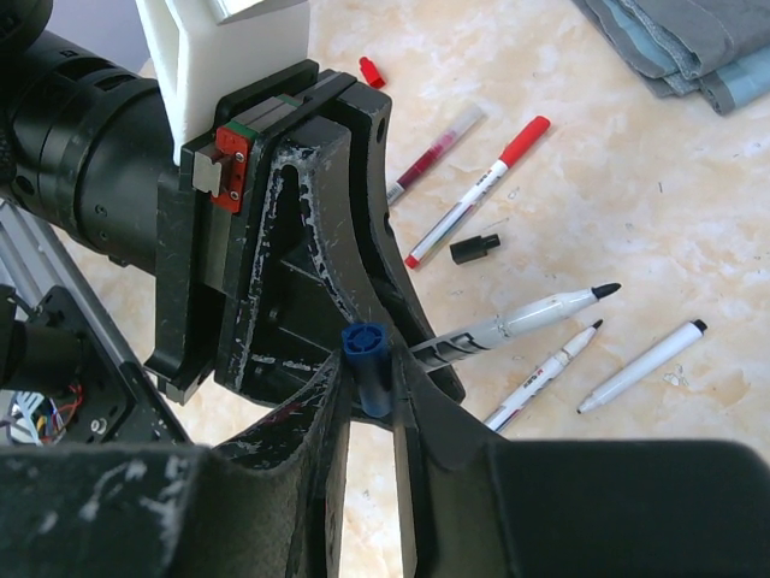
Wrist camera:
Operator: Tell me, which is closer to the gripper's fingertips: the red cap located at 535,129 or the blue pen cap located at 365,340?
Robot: blue pen cap
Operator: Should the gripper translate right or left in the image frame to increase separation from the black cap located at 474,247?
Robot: left
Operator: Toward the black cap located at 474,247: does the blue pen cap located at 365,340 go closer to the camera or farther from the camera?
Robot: farther
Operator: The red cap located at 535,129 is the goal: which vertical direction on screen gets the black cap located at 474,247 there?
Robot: up
